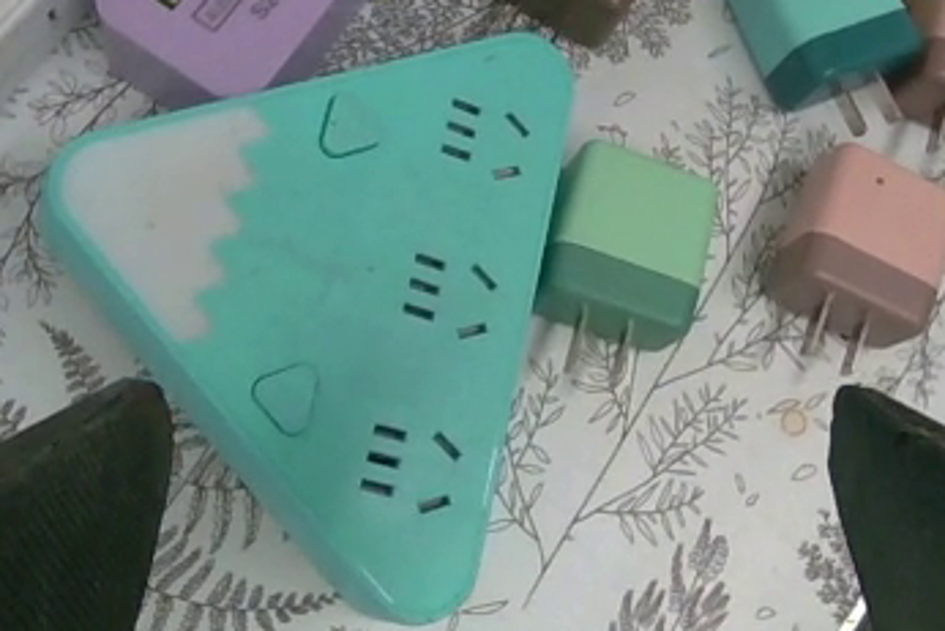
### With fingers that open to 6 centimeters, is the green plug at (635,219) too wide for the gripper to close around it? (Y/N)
N

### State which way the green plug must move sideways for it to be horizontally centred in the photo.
Left

